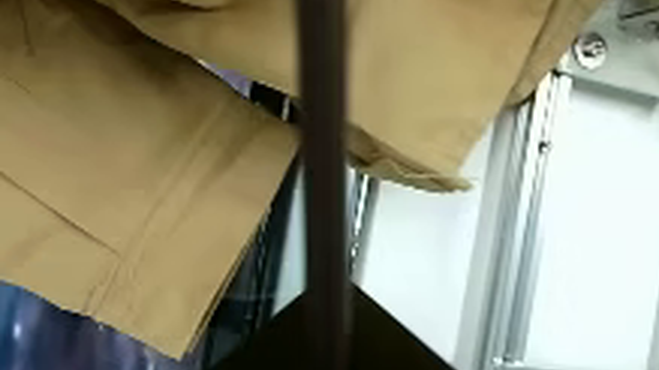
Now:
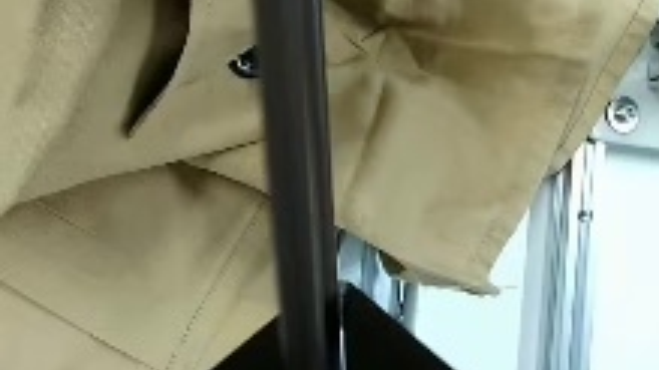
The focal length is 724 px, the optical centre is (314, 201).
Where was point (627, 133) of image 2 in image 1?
[593, 69]
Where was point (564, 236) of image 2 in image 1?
[522, 163]
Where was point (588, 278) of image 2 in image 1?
[542, 206]
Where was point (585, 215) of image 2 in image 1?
[544, 145]
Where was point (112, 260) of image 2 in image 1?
[80, 140]
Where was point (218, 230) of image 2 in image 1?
[186, 122]
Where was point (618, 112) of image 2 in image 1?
[585, 48]
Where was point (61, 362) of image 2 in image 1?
[23, 235]
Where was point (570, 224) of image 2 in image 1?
[529, 152]
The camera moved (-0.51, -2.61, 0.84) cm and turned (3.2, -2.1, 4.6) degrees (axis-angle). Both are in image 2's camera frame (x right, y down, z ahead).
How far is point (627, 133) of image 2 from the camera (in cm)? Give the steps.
Match in image 1: (593, 69)
Lens distortion: small
Without the rotation = (593, 69) rotated by (-3.2, 2.1, -4.6) degrees = (611, 86)
Parallax in y = 86 − 133 = -47 px
Pixels from centre = 86 − 201 = -115 px
Depth = (focal length × move down − pixels from centre × move ahead) ÷ parallax = (724 × (-2.61) − (-115) × 0.84) ÷ (-47) = (-1889.64 − (-96.6)) ÷ (-47) = -1793.04 ÷ (-47) = 38.1 cm
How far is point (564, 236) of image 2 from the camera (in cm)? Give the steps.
Match in image 1: (522, 163)
Lens distortion: small
Without the rotation = (522, 163) rotated by (-3.2, 2.1, -4.6) degrees = (548, 185)
Parallax in y = 185 − 236 = -51 px
Pixels from centre = 185 − 201 = -16 px
Depth = (focal length × move down − pixels from centre × move ahead) ÷ parallax = (724 × (-2.61) − (-16) × 0.84) ÷ (-51) = (-1889.64 − (-13.44)) ÷ (-51) = -1876.2 ÷ (-51) = 36.8 cm
